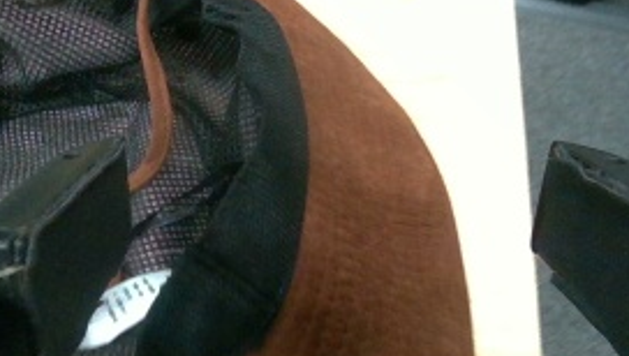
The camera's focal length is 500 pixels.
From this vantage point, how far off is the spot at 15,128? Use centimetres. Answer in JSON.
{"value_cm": 21.2}
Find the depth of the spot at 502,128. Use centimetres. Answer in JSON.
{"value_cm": 25.6}
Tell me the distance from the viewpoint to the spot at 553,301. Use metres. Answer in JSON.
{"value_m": 0.885}
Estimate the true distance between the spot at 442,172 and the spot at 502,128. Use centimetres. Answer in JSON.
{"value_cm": 4.4}
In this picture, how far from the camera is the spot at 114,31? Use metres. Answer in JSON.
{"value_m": 0.212}
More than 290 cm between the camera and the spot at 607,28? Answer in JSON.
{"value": false}
